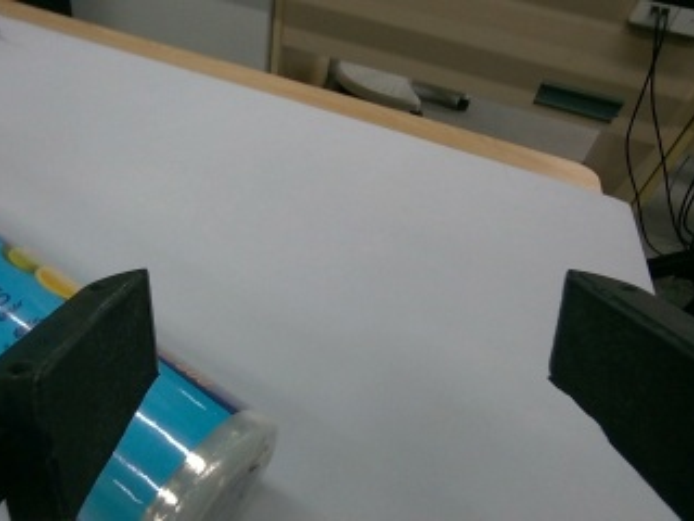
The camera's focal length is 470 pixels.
**Question:** camera to pixel (x=534, y=37) distance pls
Round it.
**Answer:** 125 centimeters

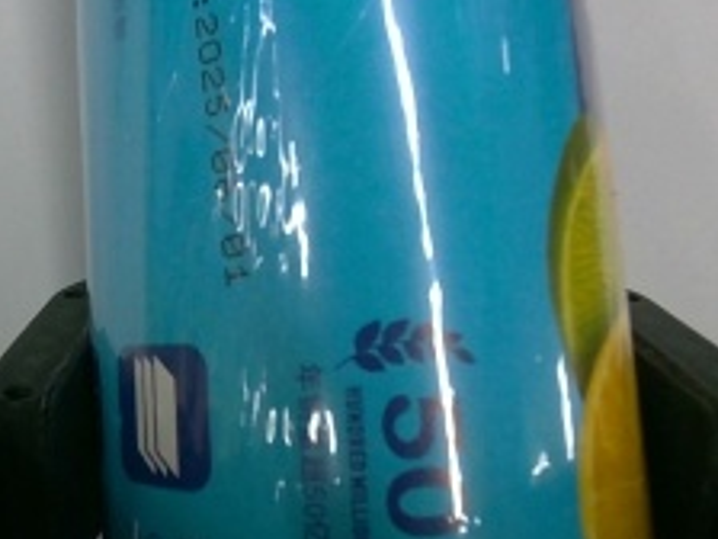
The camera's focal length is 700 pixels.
**Question:** camera to pixel (x=475, y=360) distance pls
Round it.
**Answer:** 5 centimeters

